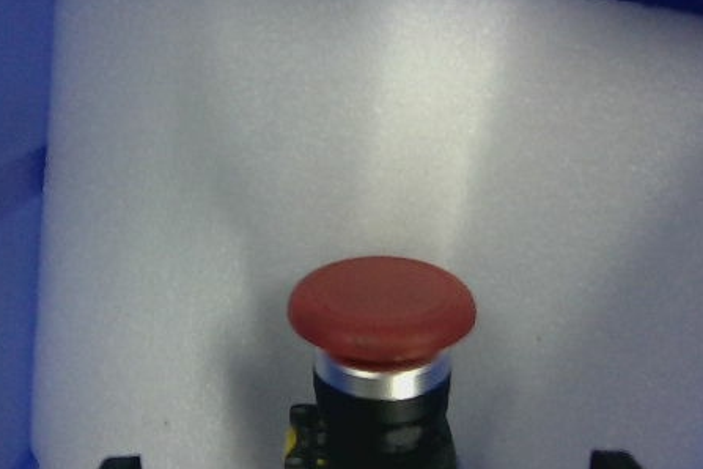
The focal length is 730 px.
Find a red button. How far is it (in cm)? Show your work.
Position in the image: (384, 313)
Edge pixels: (288, 313), (474, 313)
Apparent size = 474 - 288 = 186 px
Real size ~ 4.1 cm
Distance = focal length * real size / apparent size = 730 * 4.1 / 186 = 16.1 cm
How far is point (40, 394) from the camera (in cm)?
18.7
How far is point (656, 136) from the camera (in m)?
0.162
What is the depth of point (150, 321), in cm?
18.1
